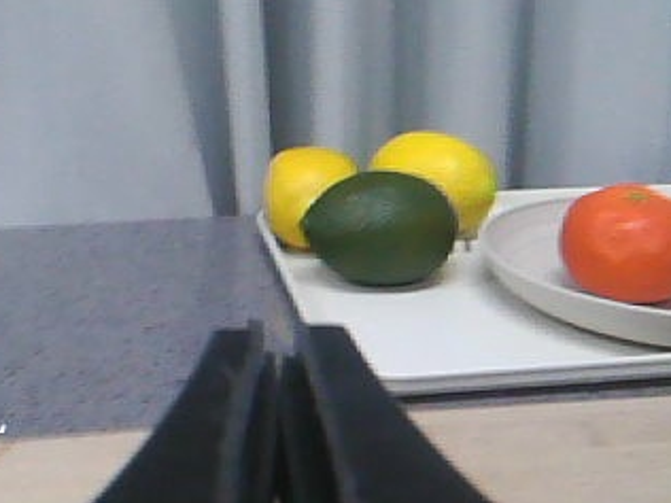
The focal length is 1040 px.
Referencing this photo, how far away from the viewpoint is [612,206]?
22.06 inches

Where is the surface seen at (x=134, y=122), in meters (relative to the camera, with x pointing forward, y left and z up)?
(0.693, 0.136, 0.087)

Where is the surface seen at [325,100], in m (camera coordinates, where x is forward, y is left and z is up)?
(0.739, 0.007, 0.108)

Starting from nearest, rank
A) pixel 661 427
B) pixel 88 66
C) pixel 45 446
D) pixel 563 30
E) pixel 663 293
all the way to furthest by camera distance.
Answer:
pixel 45 446 → pixel 661 427 → pixel 663 293 → pixel 88 66 → pixel 563 30

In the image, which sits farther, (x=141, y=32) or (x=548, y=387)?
(x=141, y=32)

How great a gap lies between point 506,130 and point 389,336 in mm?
297

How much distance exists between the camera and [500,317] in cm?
56.1

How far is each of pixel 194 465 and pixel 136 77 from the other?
0.621 m

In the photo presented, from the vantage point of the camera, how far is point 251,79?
0.704 metres

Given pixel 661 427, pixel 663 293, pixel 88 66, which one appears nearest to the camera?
pixel 661 427

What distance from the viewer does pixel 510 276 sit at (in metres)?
0.555

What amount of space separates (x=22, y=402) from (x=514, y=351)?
234 millimetres

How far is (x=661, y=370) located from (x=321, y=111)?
1.095 feet

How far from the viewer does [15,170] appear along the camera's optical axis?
2.248ft

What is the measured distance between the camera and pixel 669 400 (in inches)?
17.67

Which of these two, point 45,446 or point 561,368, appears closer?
point 45,446

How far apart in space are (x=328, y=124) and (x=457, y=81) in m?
0.100

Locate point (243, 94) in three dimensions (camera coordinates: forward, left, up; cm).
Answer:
(70.6, 6.3, 10.8)

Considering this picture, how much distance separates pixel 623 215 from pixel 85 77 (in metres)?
0.350

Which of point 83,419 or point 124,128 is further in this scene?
point 124,128

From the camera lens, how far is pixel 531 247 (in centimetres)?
65.4

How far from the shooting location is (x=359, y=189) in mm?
576

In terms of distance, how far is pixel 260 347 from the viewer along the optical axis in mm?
119
